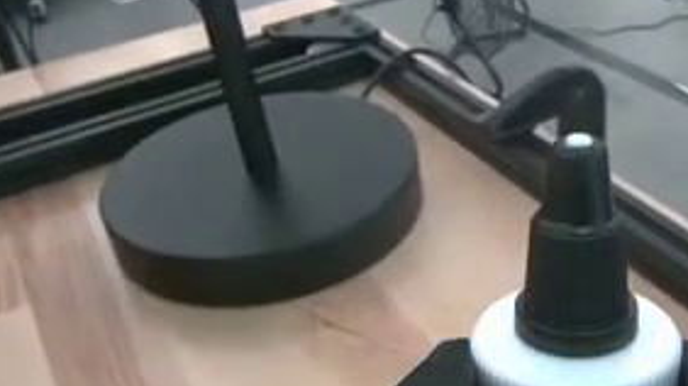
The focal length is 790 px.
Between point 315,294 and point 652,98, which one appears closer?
point 315,294

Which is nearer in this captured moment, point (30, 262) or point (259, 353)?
point (259, 353)

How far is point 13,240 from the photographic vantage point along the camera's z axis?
431 mm

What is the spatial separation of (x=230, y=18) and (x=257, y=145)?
0.06 meters

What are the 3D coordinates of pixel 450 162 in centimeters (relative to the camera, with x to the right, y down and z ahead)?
(5.9, -1.6, 42.9)

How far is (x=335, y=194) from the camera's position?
1.221 ft

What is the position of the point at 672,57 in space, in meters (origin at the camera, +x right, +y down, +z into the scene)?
(1.048, -0.438, 2.417)

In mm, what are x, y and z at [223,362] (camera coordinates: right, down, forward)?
(-47, 68, 329)

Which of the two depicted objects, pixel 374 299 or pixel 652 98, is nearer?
pixel 374 299

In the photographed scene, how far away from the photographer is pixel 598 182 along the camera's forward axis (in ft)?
0.29

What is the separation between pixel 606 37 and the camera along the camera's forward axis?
2585 mm

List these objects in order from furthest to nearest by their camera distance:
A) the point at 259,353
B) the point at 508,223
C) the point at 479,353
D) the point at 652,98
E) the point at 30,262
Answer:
1. the point at 652,98
2. the point at 30,262
3. the point at 508,223
4. the point at 259,353
5. the point at 479,353

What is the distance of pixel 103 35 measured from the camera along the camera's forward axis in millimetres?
3146

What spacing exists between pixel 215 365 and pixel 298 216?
0.07 metres

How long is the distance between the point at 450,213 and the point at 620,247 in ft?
0.98

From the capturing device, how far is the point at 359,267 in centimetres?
36.2

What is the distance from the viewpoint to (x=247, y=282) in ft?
1.15

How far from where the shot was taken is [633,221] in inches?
13.21

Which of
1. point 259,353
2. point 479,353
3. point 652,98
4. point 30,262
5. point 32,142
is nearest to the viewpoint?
point 479,353

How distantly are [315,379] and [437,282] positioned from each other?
0.07 metres

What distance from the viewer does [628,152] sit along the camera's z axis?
2005 millimetres

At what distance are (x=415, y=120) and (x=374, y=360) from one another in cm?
19.4

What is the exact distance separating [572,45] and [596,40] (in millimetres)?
94
